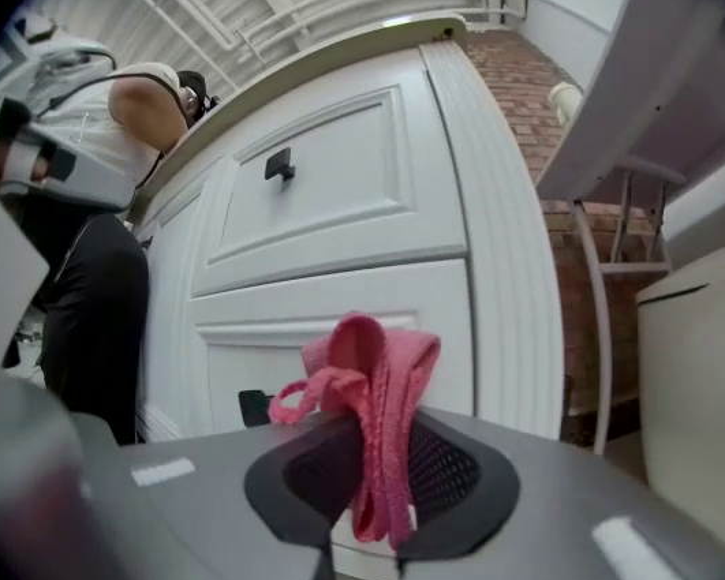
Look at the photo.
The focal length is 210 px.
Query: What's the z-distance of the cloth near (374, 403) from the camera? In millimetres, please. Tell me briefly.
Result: 89 mm from the camera.
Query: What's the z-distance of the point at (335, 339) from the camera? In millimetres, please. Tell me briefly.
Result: 96 mm from the camera.
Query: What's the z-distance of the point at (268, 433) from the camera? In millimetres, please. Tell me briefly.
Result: 64 mm from the camera.
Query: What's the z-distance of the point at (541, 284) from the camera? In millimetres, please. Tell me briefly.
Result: 89 mm from the camera.
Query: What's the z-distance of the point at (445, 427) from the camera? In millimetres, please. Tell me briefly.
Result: 69 mm from the camera.
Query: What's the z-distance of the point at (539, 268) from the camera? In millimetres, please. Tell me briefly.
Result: 91 mm from the camera.
